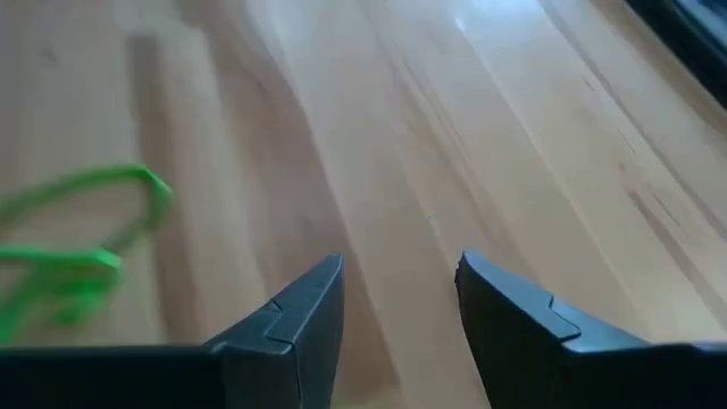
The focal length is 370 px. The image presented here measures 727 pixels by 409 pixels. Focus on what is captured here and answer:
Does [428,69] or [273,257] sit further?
[428,69]

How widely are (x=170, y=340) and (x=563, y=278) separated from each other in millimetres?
190

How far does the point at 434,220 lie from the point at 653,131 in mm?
190

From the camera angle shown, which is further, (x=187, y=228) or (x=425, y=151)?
(x=425, y=151)

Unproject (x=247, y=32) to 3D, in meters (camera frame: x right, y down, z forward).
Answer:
(-0.080, -0.112, 0.236)

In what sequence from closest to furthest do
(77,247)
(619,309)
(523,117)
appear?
(77,247)
(619,309)
(523,117)

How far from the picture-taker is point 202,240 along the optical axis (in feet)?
0.558

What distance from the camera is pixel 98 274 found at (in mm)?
153

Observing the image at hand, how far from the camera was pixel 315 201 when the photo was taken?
0.621 ft

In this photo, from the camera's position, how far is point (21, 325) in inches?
5.60

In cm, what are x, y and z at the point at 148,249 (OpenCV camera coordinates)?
(-10.0, 1.9, 16.4)

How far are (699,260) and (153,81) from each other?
331mm

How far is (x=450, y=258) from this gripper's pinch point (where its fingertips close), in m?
0.085

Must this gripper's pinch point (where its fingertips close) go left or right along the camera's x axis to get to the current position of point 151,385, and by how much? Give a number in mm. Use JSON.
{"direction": "left", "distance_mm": 32}

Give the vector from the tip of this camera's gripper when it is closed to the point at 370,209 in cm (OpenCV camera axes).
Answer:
(-1.1, -1.7, 8.4)

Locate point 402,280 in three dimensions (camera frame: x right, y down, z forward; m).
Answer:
(0.015, 0.036, 0.178)

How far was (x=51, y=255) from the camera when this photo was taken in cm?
15.3

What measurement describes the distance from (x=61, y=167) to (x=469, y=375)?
21.3cm

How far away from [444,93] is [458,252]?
0.110 m

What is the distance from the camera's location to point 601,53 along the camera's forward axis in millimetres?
292

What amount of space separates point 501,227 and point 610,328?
14.2 centimetres

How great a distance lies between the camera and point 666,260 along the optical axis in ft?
0.690

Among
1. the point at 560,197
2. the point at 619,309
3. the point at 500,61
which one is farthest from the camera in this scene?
the point at 500,61

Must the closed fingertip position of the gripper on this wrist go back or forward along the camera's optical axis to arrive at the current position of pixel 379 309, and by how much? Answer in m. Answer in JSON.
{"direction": "forward", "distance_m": 0.061}

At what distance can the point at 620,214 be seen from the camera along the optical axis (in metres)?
0.221

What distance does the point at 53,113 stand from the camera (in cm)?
18.6

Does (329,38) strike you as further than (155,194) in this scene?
Yes
